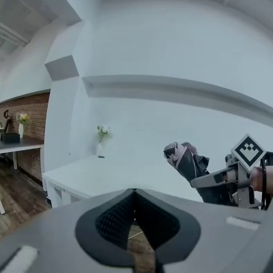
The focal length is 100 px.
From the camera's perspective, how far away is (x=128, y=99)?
922mm

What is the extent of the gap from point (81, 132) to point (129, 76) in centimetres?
69.3

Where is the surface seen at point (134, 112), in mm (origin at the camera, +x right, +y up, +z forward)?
(-21, 219, 914)

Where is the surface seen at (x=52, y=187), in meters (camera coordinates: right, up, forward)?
(-0.443, -0.271, 0.420)

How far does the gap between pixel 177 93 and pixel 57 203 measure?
120.5 cm

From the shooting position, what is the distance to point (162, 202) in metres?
0.08

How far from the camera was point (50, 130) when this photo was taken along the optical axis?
86.1 cm

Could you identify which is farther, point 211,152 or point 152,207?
point 211,152

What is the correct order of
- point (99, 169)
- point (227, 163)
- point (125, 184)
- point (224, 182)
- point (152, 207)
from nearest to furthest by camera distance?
point (152, 207) → point (224, 182) → point (227, 163) → point (125, 184) → point (99, 169)

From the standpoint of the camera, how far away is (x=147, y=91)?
0.89 m

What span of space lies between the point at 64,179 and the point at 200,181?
0.55 metres

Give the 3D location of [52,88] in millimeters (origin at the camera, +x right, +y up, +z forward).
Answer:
(-896, 525, 863)

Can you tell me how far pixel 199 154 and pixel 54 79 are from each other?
1.64 m

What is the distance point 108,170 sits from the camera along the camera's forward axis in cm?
62.6

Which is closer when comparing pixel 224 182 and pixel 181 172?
pixel 224 182

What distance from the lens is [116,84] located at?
93.9cm

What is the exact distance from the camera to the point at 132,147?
36.10 inches

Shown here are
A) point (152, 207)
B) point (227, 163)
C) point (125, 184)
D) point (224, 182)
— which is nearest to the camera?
point (152, 207)

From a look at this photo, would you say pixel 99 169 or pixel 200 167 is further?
pixel 99 169

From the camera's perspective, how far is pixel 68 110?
32.09 inches

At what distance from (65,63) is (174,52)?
38.00 inches

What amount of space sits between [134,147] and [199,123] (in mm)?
611

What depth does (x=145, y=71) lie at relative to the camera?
2.410 feet
